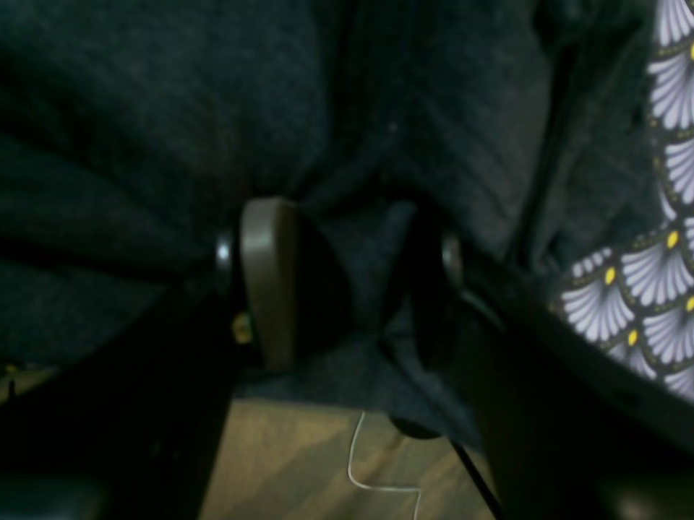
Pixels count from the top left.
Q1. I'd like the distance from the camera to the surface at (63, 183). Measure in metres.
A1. Approx. 0.097 metres.

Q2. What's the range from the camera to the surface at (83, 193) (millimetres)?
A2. Approx. 98 millimetres.

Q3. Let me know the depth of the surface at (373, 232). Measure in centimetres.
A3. Approx. 10.0 centimetres.

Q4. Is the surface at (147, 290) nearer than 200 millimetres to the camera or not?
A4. Yes.

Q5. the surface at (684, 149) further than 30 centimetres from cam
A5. No.

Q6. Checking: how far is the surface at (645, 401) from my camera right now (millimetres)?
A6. Approx. 52 millimetres.

